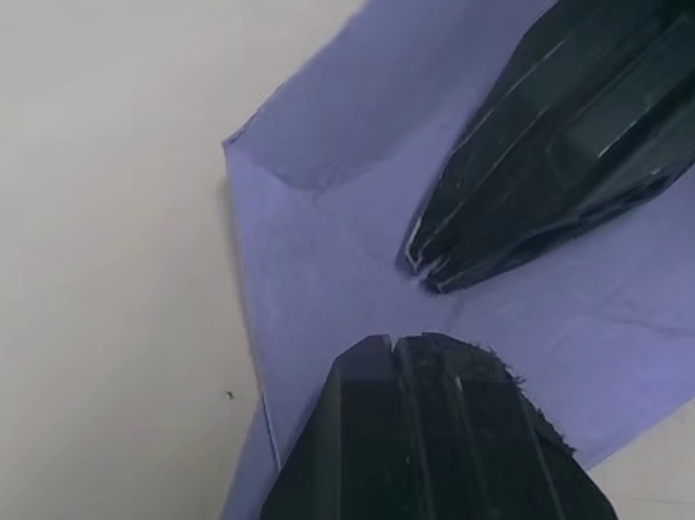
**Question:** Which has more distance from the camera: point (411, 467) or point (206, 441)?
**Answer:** point (206, 441)

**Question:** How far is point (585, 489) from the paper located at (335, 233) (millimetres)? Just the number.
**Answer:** 58

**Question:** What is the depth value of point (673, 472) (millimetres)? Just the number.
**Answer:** 99

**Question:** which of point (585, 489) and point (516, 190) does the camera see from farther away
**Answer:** point (516, 190)

